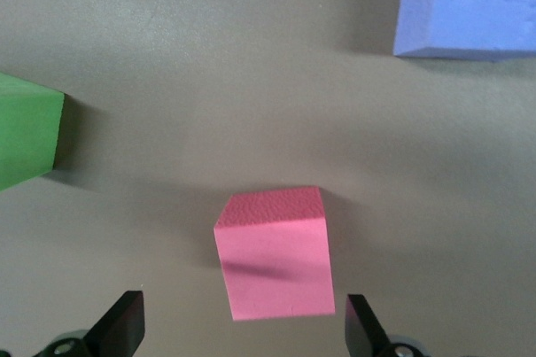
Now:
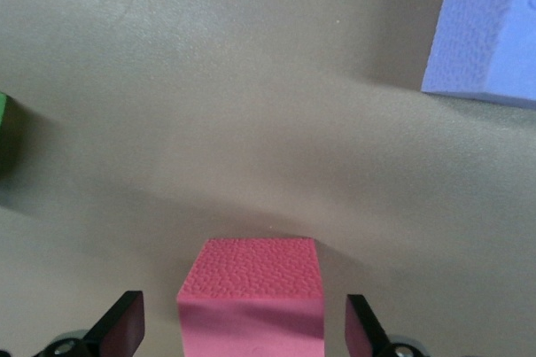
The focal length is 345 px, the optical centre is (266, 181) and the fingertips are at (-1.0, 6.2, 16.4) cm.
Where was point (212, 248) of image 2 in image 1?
[236, 199]
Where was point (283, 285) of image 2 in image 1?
[294, 214]
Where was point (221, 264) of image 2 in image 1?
[244, 208]
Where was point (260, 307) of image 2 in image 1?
[277, 229]
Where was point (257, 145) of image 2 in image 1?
[265, 113]
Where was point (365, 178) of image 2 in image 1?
[355, 131]
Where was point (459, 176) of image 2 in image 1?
[433, 123]
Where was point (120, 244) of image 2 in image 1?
[161, 207]
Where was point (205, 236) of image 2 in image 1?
[230, 193]
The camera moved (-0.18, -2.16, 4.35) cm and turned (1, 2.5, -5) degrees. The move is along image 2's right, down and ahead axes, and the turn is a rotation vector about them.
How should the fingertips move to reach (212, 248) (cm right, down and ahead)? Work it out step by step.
Match in image 1: (236, 199)
Lens distortion: small
Without the rotation = (236, 199) rotated by (-1, -2.5, 5) degrees = (219, 202)
Shift in y = 202 − 248 = -46 px
Pixels from centre = 202 − 181 = 21 px
Depth = (focal length × move down − pixels from centre × move ahead) ÷ shift = (345 × (-2.16) − 21 × 4.35) ÷ (-46) = (-745.2 − 91.35) ÷ (-46) = -836.55 ÷ (-46) = 18.2 cm
Right of the camera = (x − centre x) × depth ÷ focal length = (212 − 266) × 18.2 ÷ 345 = -2.8 cm
Down from the camera = (y − centre y) × depth ÷ focal length = (248 − 181) × 18.2 ÷ 345 = 3.5 cm
Offset = (right, down, depth) − fingertips = (-2.8, 3.5, 18.2) − (-1.0, 6.2, 16.4) = (-1.8, -2.7, 1.8) cm
Between the fingers? no
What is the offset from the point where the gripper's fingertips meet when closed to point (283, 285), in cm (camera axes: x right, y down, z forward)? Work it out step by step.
Match in image 1: (294, 214)
Lens distortion: small
Without the rotation = (294, 214) rotated by (-1, -2.5, 5) degrees = (276, 222)
Shift in y = 222 − 285 = -63 px
Pixels from centre = 222 − 181 = 41 px
Depth = (focal length × move down − pixels from centre × move ahead) ÷ shift = (345 × (-2.16) − 41 × 4.35) ÷ (-63) = (-745.2 − 178.35) ÷ (-63) = -923.55 ÷ (-63) = 14.7 cm
Right of the camera = (x − centre x) × depth ÷ focal length = (283 − 266) × 14.7 ÷ 345 = 0.7 cm
Down from the camera = (y − centre y) × depth ÷ focal length = (285 − 181) × 14.7 ÷ 345 = 4.4 cm
Offset = (right, down, depth) − fingertips = (0.7, 4.4, 14.7) − (-1.0, 6.2, 16.4) = (1.7, -1.8, -1.7) cm
Between the fingers? no
